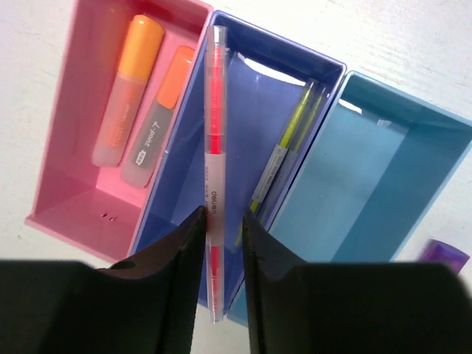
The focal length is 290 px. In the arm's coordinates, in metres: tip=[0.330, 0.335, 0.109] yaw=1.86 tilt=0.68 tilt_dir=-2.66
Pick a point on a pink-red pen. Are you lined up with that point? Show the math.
Pink-red pen: pixel (214, 133)
Going straight down, the gripper lands at: (223, 213)
Gap right in the picture ~ -0.002 m
Gap up in the picture ~ 0.042 m
Picture right, in the arm's axes = (cos(yaw), sin(yaw)) = (cos(1.86), sin(1.86)) = (-0.285, 0.958)
Picture up, in the arm's axes = (-sin(yaw), cos(yaw)) = (-0.958, -0.285)
Move = gap right * picture right + gap up * picture up = -0.002 * (-0.285, 0.958) + 0.042 * (-0.958, -0.285) = (-0.040, -0.014) m
New position = tip + move = (0.330, 0.335) + (-0.040, -0.014) = (0.290, 0.321) m
Distance to move = sqrt((-0.040)**2 + (-0.014)**2) = 0.042 m
Lined up (within 0.02 m)? 0.042 >= 0.02, so no
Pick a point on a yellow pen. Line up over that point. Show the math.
Yellow pen: pixel (284, 151)
Going straight down, the gripper lands at: (223, 213)
Gap right in the picture ~ 0.030 m
Gap up in the picture ~ 0.023 m
Picture right, in the arm's axes = (cos(yaw), sin(yaw)) = (cos(1.86), sin(1.86)) = (-0.285, 0.958)
Picture up, in the arm's axes = (-sin(yaw), cos(yaw)) = (-0.958, -0.285)
Move = gap right * picture right + gap up * picture up = 0.030 * (-0.285, 0.958) + 0.023 * (-0.958, -0.285) = (-0.031, 0.022) m
New position = tip + move = (0.330, 0.335) + (-0.031, 0.022) = (0.299, 0.357) m
Distance to move = sqrt((-0.031)**2 + 0.022**2) = 0.038 m
Lined up before moving (within 0.02 m)? 0.038 >= 0.02, so no
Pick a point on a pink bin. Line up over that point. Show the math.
Pink bin: pixel (74, 195)
Going straight down, the gripper lands at: (223, 213)
Gap right in the picture ~ -0.135 m
Gap up in the picture ~ -0.014 m (as if seen from straight overhead; perspective puts the point's pixel above the landing spot)
Picture right, in the arm's axes = (cos(yaw), sin(yaw)) = (cos(1.86), sin(1.86)) = (-0.285, 0.958)
Picture up, in the arm's axes = (-sin(yaw), cos(yaw)) = (-0.958, -0.285)
Move = gap right * picture right + gap up * picture up = -0.135 * (-0.285, 0.958) + (-0.014) * (-0.958, -0.285) = (0.052, -0.125) m
New position = tip + move = (0.330, 0.335) + (0.052, -0.125) = (0.382, 0.210) m
Distance to move = sqrt(0.052**2 + (-0.125)**2) = 0.135 m
Lined up before moving (within 0.02 m)? 0.135 >= 0.02, so no
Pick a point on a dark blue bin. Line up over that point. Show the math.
Dark blue bin: pixel (251, 110)
Going straight down, the gripper lands at: (223, 213)
Gap right in the picture ~ 0.003 m
Gap up in the picture ~ 0.053 m
Picture right, in the arm's axes = (cos(yaw), sin(yaw)) = (cos(1.86), sin(1.86)) = (-0.285, 0.958)
Picture up, in the arm's axes = (-sin(yaw), cos(yaw)) = (-0.958, -0.285)
Move = gap right * picture right + gap up * picture up = 0.003 * (-0.285, 0.958) + 0.053 * (-0.958, -0.285) = (-0.052, -0.012) m
New position = tip + move = (0.330, 0.335) + (-0.052, -0.012) = (0.278, 0.323) m
Distance to move = sqrt((-0.052)**2 + (-0.012)**2) = 0.053 m
Lined up before moving (within 0.02 m)? 0.053 >= 0.02, so no
